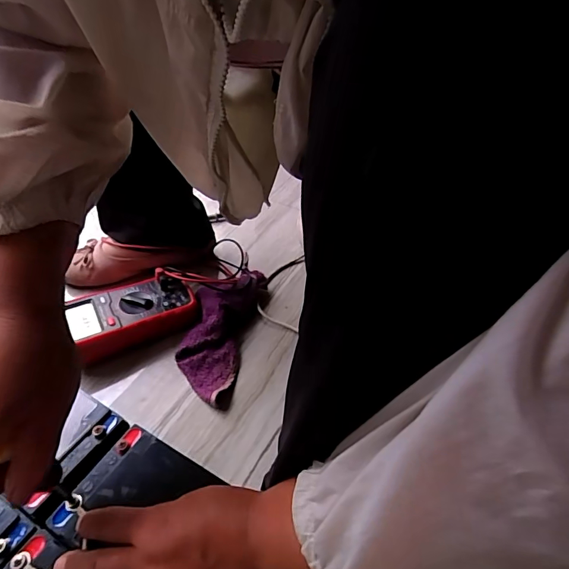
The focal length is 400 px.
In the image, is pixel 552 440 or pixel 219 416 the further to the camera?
pixel 219 416

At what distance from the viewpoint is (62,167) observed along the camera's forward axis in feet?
0.860

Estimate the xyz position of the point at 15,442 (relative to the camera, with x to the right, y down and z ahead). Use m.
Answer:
(-0.166, 0.097, 0.246)

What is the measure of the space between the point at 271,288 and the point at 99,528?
418mm

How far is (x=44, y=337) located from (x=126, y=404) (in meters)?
0.275

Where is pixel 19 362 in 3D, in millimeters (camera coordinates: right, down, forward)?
(-164, 48, 246)

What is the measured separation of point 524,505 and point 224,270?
57.7 centimetres

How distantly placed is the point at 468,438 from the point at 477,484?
0.019 meters

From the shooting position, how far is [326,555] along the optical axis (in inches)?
7.91

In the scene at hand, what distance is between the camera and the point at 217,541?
25.4 cm

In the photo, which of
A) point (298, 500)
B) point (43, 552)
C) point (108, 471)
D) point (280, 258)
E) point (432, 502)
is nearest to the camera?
point (432, 502)

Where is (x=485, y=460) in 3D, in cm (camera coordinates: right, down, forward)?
(6.8, 6.0, 13.6)

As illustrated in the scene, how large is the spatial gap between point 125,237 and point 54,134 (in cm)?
33.0

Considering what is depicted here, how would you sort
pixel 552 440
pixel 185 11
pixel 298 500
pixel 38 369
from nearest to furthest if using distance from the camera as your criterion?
pixel 552 440
pixel 185 11
pixel 298 500
pixel 38 369

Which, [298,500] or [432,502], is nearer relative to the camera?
[432,502]

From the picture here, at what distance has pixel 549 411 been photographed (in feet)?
0.402

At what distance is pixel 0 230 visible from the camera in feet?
0.799

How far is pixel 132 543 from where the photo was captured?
262mm

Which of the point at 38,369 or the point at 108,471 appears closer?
the point at 38,369

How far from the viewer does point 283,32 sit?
0.174 meters

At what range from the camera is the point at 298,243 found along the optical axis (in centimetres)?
72.3

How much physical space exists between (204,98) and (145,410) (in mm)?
394

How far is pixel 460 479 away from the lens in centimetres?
14.4
